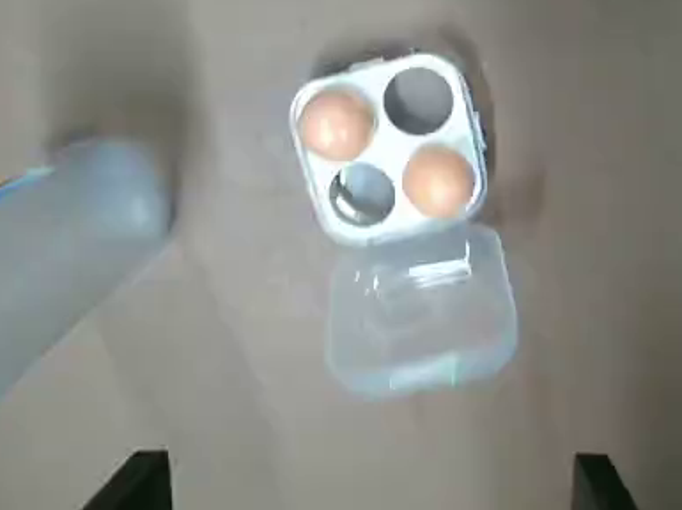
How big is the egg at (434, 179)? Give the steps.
Actual size ≈ 4.1 cm
Endpoints: (406, 165), (469, 197)
Apparent size = sqrt((469 - 406)^2 + (197 - 165)^2) = 71 px
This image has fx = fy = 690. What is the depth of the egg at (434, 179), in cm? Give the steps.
Depth = focal length * actual size / apparent size = 690 * 4.1 / 71 = 39.8 cm
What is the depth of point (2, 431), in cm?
51.8
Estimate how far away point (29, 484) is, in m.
0.533
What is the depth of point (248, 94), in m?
0.430
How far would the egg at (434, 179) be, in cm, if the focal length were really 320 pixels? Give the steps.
Depth = focal length * actual size / apparent size = 320 * 4.1 / 71 = 18.5 cm
